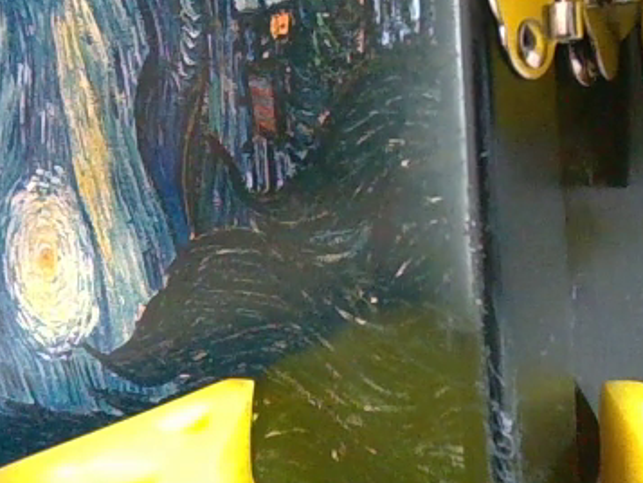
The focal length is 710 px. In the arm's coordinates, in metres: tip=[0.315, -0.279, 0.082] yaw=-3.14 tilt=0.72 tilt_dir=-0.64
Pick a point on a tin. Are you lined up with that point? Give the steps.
Tin: pixel (153, 89)
Where the gripper would land if it went straight down: (437, 423)
Offset right in the picture ≈ -0.034 m
Offset up in the picture ≈ 0.045 m
Picture right, in the arm's axes = (cos(yaw), sin(yaw)) = (cos(-3.14), sin(-3.14)) = (-1.000, -0.002)
Picture up, in the arm's axes = (-sin(yaw), cos(yaw)) = (0.002, -1.000)
Move = offset right × picture right + offset up × picture up = -0.034 × (-1.000, -0.002) + 0.045 × (0.002, -1.000) = (0.034, -0.045) m
Goal = tip + move = (0.315, -0.279) + (0.034, -0.045) = (0.349, -0.324) m
Distance to move = √(0.034² + (-0.045)²) = 0.056 m
Lined up (within 0.02 m)? 0.056 ≥ 0.02, so no
